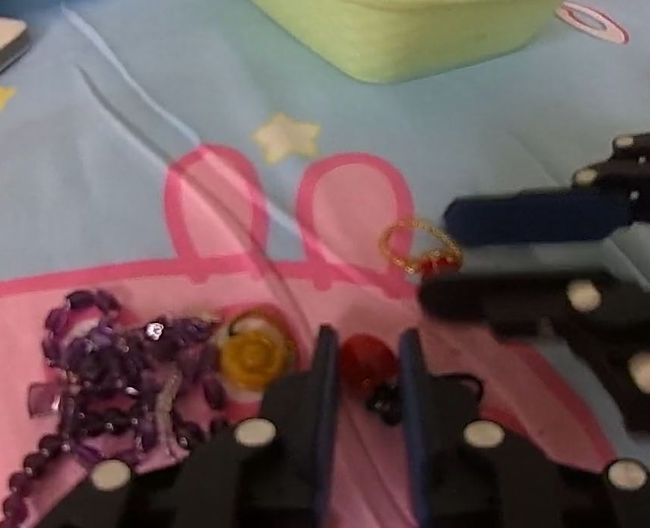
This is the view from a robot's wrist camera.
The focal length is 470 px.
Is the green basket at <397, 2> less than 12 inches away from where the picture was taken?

Yes

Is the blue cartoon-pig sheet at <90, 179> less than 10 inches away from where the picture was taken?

Yes

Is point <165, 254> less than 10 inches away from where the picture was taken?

Yes

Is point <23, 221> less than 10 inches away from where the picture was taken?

Yes

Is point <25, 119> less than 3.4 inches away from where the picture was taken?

No

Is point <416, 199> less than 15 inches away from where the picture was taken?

Yes

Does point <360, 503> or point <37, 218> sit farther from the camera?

Point <37, 218>

